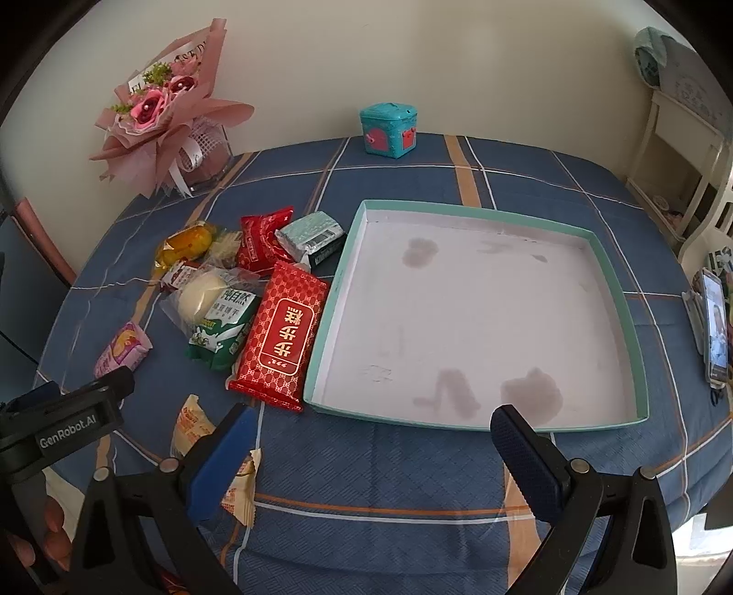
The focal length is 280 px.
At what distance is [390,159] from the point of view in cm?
41.5

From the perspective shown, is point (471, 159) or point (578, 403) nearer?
point (578, 403)

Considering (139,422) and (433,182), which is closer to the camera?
(139,422)

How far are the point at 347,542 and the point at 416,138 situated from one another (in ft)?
1.99

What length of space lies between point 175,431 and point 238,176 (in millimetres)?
471

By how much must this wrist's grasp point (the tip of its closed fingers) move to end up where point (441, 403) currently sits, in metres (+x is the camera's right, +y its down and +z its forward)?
(0.053, 0.026, 0.076)

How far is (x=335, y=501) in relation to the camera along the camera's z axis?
6.75 inches

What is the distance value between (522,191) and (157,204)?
0.73 metres

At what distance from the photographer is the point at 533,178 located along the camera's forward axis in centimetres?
36.3

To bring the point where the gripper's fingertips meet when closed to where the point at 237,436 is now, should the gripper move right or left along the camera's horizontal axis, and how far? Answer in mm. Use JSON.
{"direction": "left", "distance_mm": 47}

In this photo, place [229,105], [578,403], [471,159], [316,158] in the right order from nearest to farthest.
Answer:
[578,403] → [229,105] → [471,159] → [316,158]

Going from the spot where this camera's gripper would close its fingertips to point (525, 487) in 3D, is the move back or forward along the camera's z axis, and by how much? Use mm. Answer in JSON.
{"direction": "back", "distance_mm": 59}

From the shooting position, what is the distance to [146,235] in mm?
399

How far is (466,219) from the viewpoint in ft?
0.97

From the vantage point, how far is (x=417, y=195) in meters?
0.34

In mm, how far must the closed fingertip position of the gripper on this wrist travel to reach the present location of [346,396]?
91

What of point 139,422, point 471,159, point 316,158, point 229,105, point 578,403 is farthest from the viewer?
point 316,158

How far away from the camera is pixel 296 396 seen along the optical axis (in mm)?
207

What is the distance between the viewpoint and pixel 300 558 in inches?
5.78

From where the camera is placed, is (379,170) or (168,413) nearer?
(168,413)

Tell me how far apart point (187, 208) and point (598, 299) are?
657 millimetres

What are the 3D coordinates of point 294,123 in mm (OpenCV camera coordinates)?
(-160, -417, 467)

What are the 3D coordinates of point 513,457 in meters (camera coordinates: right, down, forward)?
(0.049, 0.047, 0.081)

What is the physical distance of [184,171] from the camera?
0.36m

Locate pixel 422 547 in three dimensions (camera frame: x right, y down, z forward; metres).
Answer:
(0.035, 0.156, 0.147)

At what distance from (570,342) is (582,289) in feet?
0.26

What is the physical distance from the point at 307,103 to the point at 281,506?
0.64 meters
